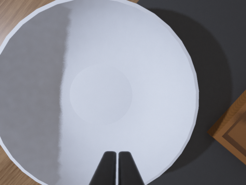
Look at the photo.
(1) please estimate depth for the bowl at x=94, y=91
Tell me briefly.
Solution: The depth is 20.3cm.
(2) what is distance of the spot at pixel x=49, y=16 to the camera
Tell me briefly.
Solution: The spot at pixel x=49, y=16 sits about 14.3cm away.
(3) Is the spot at pixel x=43, y=166 nearer the camera than the spot at pixel x=195, y=47, or is it the reverse? Tell me briefly.
Solution: That would be the spot at pixel x=43, y=166.
(4) Depth estimate for the spot at pixel x=84, y=149, please. Tell me briefly.
Solution: Roughly 20.4cm from the viewpoint.
